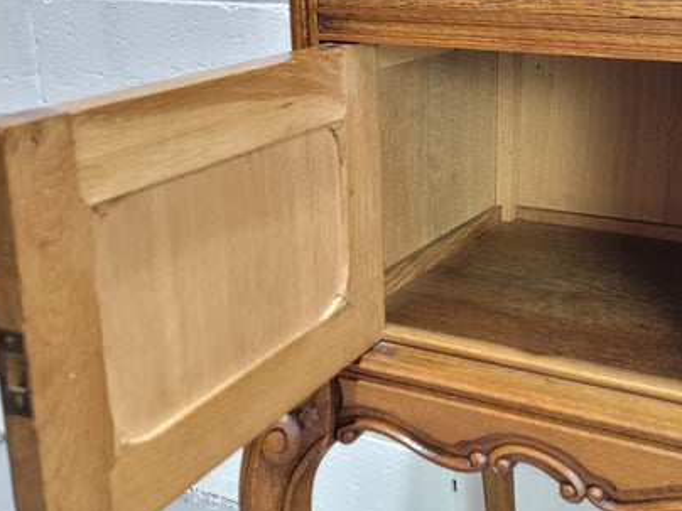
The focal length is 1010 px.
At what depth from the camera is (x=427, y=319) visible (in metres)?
0.99

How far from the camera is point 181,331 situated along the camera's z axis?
0.70 m

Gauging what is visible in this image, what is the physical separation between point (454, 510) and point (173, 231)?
1.02 meters

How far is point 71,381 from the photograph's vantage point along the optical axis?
2.01 feet

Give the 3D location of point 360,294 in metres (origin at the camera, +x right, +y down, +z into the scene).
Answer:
(0.02, 0.03, 0.91)

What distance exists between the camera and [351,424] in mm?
978

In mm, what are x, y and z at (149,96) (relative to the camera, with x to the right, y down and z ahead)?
(-113, -95, 623)

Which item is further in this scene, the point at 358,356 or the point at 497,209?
the point at 497,209

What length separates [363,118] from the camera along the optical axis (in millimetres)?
880

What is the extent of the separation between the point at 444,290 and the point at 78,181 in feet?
1.79

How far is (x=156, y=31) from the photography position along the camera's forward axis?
5.26ft

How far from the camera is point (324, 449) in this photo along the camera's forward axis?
3.26ft

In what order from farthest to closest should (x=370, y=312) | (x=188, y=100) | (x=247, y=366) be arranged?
(x=370, y=312) → (x=247, y=366) → (x=188, y=100)

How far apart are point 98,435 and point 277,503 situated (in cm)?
42

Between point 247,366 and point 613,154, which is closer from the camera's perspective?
point 247,366

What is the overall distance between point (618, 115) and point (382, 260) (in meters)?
0.44

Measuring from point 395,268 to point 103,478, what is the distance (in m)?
0.48

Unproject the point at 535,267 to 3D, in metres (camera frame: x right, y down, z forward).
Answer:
(0.22, 0.01, 1.13)

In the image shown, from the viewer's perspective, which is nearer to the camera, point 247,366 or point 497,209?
point 247,366

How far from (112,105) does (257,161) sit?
0.52 feet

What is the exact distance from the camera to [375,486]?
163 cm

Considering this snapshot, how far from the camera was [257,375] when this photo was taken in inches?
30.7

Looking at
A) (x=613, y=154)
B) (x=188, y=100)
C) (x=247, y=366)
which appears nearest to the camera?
(x=188, y=100)
